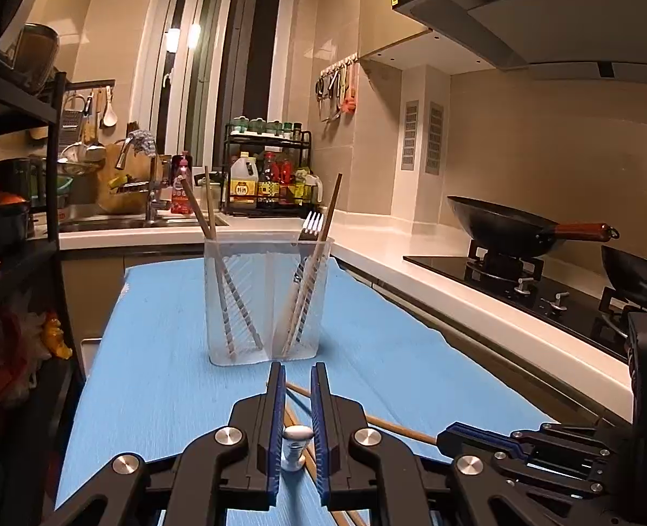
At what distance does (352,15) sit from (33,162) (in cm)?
134.6

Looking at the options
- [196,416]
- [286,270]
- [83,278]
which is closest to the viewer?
[196,416]

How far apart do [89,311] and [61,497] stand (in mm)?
879

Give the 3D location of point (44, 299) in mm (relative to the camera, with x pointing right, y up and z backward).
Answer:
(-840, -93, -740)

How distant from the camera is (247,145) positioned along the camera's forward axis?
4.607ft

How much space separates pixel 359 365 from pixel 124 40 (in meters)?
1.678

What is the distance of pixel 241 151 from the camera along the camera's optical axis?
1.385 meters

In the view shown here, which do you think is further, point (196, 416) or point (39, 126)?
point (39, 126)

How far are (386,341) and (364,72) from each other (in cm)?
111.9

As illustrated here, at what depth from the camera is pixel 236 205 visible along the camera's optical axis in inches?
53.92

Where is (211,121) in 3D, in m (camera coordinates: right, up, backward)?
(-0.536, 0.707, -1.477)

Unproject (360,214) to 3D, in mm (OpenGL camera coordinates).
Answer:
(148, 193, -1318)

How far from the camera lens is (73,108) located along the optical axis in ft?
3.471

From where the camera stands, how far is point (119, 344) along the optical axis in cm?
37.5

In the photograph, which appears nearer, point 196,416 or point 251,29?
point 196,416

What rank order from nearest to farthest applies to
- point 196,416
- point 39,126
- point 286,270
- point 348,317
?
point 196,416 → point 286,270 → point 348,317 → point 39,126

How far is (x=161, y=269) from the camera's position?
2.341ft

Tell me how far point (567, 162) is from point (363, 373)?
927 mm

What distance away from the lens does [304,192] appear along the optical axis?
4.750 feet

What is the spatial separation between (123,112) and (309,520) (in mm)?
1607

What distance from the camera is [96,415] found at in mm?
241

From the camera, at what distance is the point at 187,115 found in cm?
142.9

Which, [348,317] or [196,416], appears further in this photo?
[348,317]
